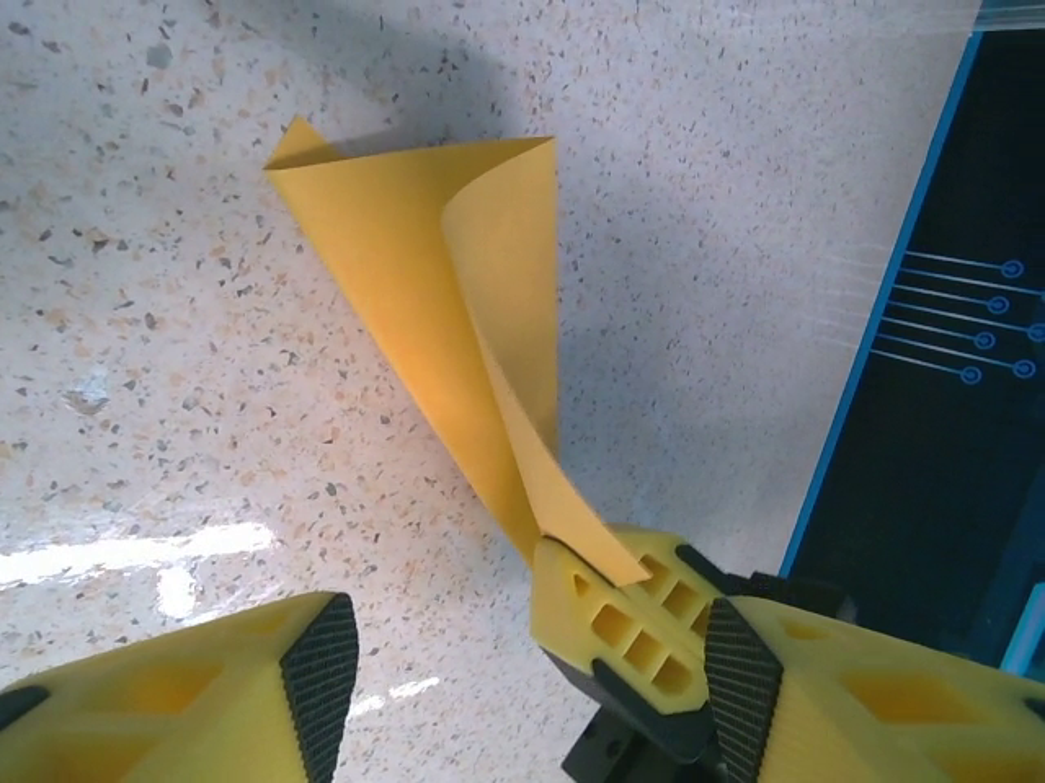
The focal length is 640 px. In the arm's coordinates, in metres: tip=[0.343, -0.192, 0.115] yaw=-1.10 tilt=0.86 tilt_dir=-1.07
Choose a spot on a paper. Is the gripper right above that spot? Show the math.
Paper: at (433, 237)
Spot straight below the gripper: (209, 409)
Error right in the image ≈ 0.067 m
Error up in the image ≈ 0.033 m
Image right, in the arm's axes = (cos(yaw), sin(yaw)) = (cos(-1.10), sin(-1.10)) = (0.454, -0.891)
Image up, in the arm's axes = (-sin(yaw), cos(yaw)) = (0.891, 0.454)
Move = error right · image right + error up · image up = 0.067 · (0.454, -0.891) + 0.033 · (0.891, 0.454) = (0.060, -0.045) m
Goal = tip + move = (0.343, -0.192) + (0.060, -0.045) = (0.403, -0.237) m
Length of the move = √(0.060² + (-0.045)²) = 0.075 m
Lined up (within 0.02 m)? 0.075 ≥ 0.02, so no
